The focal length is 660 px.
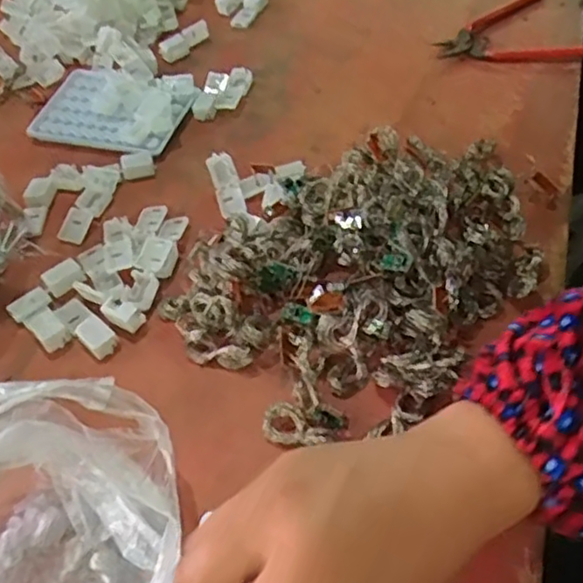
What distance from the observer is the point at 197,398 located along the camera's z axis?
41.6cm

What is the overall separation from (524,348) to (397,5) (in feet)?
1.529

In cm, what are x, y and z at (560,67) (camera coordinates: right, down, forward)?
(24.0, -19.9, 57.3)

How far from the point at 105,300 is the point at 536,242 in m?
0.295

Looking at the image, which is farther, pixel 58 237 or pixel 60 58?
pixel 60 58

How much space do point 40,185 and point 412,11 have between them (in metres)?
0.386

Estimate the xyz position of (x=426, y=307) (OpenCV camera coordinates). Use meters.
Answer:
(0.081, 0.009, 0.396)

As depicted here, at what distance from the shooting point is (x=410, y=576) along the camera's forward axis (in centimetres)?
25.2

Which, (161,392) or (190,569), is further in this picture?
(161,392)

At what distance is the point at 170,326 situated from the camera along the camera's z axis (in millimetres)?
448

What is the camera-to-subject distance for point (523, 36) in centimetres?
60.6

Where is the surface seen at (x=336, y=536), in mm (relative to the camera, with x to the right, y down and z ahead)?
(16, 88, 245)

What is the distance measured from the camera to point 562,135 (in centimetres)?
51.1

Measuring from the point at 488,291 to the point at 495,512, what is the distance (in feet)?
0.605

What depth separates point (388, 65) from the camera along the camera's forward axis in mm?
595

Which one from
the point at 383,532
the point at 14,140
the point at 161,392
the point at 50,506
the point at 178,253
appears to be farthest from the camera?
the point at 14,140

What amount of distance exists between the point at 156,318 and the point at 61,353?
2.52 inches

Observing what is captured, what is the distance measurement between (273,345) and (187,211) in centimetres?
14.7

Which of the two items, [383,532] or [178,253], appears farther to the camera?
[178,253]

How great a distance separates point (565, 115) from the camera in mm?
527

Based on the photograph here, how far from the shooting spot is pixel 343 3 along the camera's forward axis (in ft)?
2.162

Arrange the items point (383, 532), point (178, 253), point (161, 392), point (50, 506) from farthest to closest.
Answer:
1. point (178, 253)
2. point (161, 392)
3. point (50, 506)
4. point (383, 532)

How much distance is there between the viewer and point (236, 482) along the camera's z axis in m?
0.377
